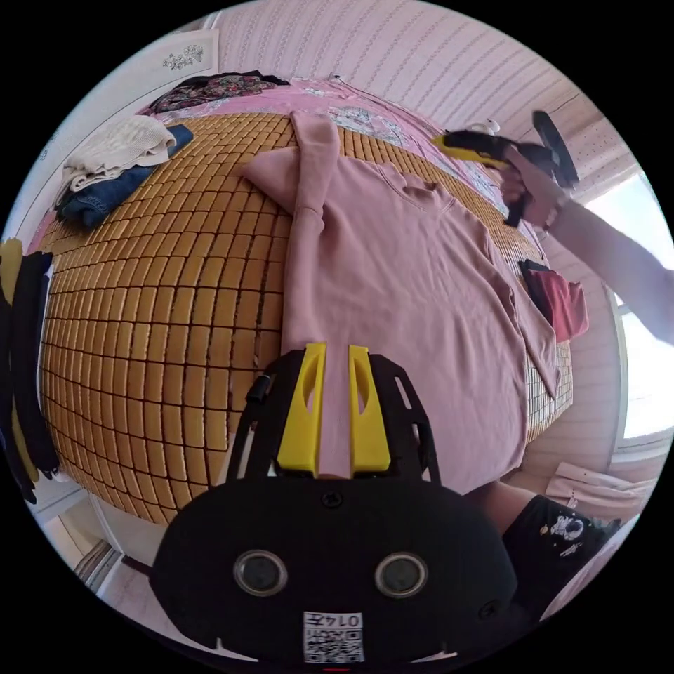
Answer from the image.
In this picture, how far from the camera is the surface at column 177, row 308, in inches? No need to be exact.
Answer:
About 7 inches.
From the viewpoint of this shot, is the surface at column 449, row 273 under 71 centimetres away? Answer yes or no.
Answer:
Yes.
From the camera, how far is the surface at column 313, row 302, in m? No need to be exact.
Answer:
About 0.22 metres.
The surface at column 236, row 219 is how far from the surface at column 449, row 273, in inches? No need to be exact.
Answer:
About 14 inches.
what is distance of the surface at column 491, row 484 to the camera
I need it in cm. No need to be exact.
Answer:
About 27 centimetres.
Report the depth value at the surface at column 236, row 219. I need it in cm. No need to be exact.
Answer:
About 23 centimetres.
